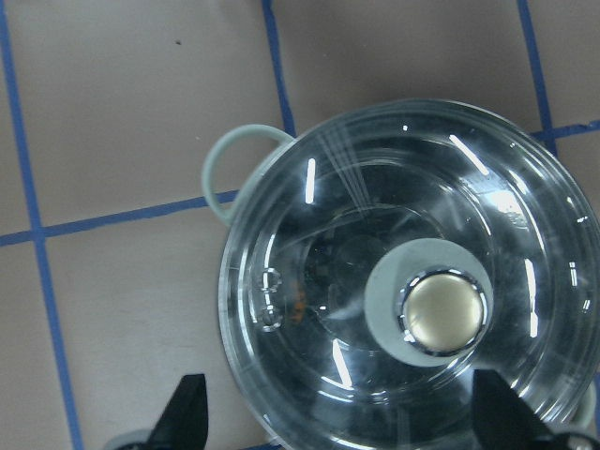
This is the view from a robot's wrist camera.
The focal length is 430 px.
For alignment with the pot at (x=413, y=246), would you move the gripper left or right?
Measured against the claw, the pot at (x=413, y=246) lies right.
What is the projected distance from the fingertips to the pot at (x=413, y=246) along the approach direction?
The approach-axis offset between the TCP and the pot at (x=413, y=246) is 8.5 cm.
